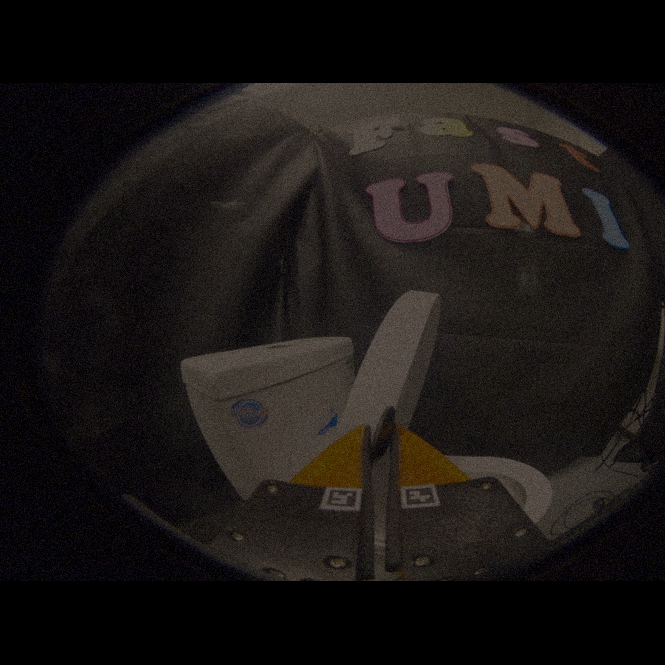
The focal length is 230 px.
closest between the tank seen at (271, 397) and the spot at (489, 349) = the tank seen at (271, 397)
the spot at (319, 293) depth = 802 millimeters
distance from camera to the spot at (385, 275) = 724 millimeters
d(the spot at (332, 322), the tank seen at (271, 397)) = 571 millimeters
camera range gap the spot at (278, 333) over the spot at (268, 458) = 477 millimeters
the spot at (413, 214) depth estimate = 645 millimeters
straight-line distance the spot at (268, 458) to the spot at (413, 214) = 844 millimeters
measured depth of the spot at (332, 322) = 831 millimeters
